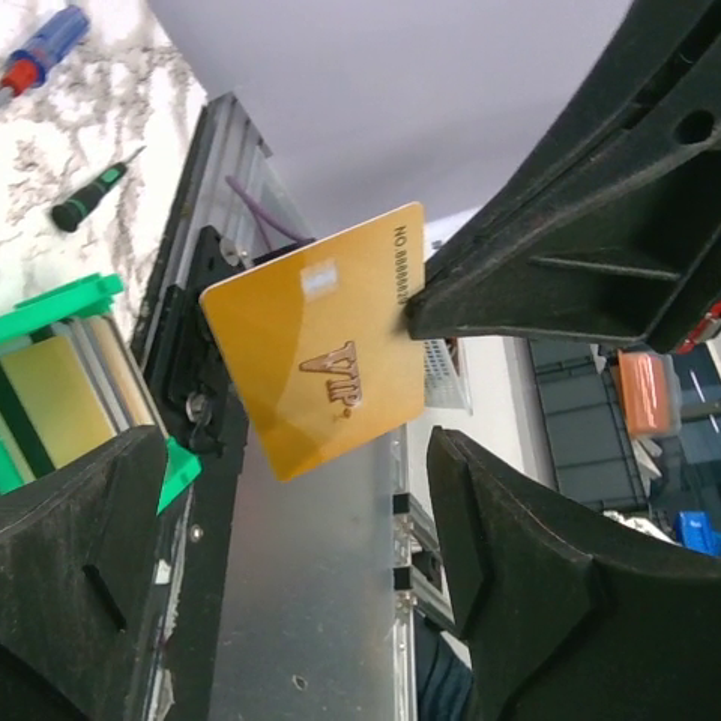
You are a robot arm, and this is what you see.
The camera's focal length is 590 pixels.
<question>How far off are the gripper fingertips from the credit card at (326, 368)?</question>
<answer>The credit card at (326, 368) is located 2.1cm from the end effector's fingertips.</answer>
